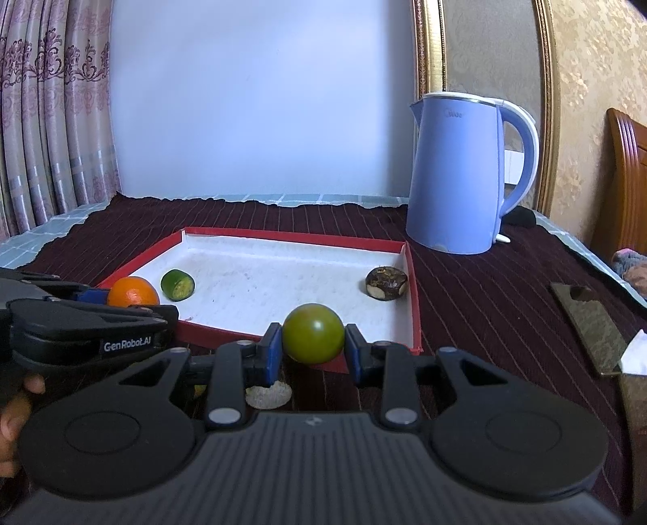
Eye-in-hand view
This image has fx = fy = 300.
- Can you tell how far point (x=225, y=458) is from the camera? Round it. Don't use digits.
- four centimetres
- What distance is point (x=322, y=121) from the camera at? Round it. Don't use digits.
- eighty-five centimetres
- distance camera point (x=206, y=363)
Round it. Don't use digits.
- nine centimetres
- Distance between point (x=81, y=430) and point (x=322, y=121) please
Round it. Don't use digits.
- ninety-three centimetres
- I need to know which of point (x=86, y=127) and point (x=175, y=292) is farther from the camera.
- point (x=86, y=127)
